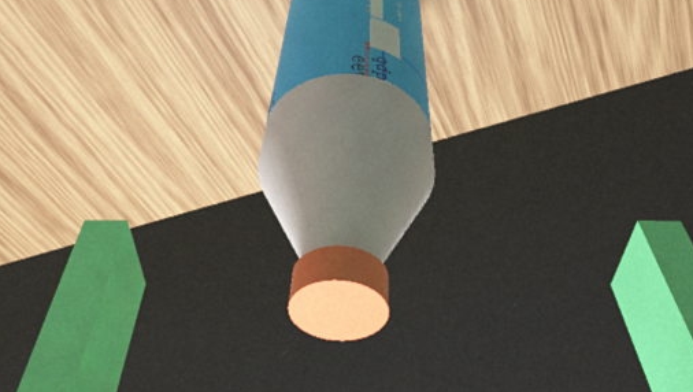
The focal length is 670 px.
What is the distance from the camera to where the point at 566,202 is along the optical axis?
1.990 ft

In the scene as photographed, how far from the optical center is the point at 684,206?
556 millimetres

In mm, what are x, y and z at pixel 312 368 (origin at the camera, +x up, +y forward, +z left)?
(-148, 596, 29)

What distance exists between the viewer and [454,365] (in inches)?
21.41

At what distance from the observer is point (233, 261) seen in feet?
2.403

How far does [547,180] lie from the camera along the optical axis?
63.2 centimetres

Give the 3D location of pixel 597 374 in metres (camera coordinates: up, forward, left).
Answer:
(-0.126, 0.493, -0.179)

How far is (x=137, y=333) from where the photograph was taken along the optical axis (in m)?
0.715

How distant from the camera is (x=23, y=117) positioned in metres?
0.408

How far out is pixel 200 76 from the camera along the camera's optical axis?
1.252 feet

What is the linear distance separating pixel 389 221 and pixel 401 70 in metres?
0.063
